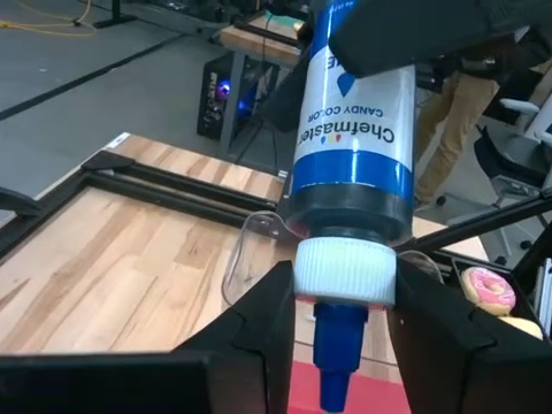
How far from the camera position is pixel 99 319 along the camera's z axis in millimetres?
441

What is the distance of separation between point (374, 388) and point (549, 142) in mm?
2166

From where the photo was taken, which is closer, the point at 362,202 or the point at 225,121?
the point at 362,202

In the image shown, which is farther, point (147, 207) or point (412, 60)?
point (147, 207)

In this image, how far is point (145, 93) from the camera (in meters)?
3.204

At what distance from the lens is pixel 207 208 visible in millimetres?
626

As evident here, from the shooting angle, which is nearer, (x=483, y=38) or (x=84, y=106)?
(x=483, y=38)

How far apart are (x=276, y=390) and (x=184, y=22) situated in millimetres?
5582

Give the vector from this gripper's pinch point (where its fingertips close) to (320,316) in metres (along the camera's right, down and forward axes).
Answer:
(-0.009, 0.007, -0.017)

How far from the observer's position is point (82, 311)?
0.445 meters

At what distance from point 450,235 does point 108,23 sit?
16.968 ft

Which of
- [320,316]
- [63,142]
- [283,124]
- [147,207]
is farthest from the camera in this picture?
[63,142]

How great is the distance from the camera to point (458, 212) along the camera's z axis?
2458mm

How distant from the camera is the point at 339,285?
0.087 meters

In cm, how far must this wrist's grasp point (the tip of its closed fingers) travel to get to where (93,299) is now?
43.2

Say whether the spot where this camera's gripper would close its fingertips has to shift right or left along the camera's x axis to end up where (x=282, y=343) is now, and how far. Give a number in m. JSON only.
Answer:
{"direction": "left", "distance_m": 0.019}

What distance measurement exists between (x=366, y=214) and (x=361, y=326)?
2.7 centimetres

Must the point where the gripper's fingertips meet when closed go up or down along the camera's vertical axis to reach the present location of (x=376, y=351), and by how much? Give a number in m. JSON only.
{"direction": "down", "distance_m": 0.167}

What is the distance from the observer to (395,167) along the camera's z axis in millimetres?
96

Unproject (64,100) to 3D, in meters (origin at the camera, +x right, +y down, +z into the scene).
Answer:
(-1.515, -0.767, 2.823)

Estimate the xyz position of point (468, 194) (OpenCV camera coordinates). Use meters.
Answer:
(1.456, -0.091, 2.689)

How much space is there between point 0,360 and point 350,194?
7.3 centimetres

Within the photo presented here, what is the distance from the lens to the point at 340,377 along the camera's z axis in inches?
3.44

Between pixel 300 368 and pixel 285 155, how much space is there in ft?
7.259

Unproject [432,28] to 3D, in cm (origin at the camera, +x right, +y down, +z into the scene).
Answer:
(3.9, -4.5, 8.9)

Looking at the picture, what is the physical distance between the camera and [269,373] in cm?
6.3

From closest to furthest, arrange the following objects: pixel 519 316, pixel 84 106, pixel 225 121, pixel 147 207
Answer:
pixel 519 316
pixel 147 207
pixel 225 121
pixel 84 106
